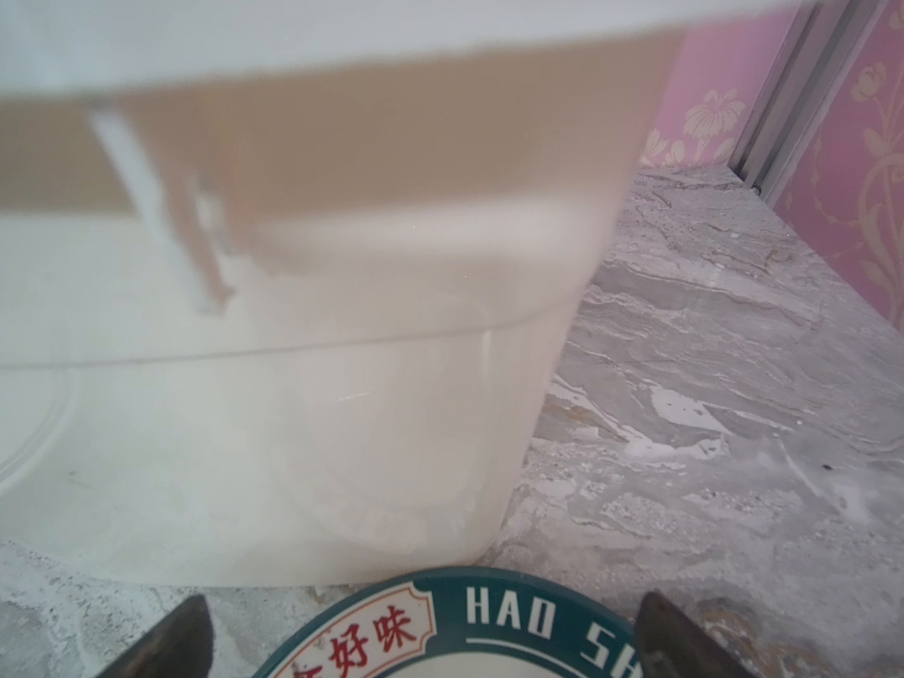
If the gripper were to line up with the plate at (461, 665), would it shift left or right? right
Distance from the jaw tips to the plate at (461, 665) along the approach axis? 1.0 in
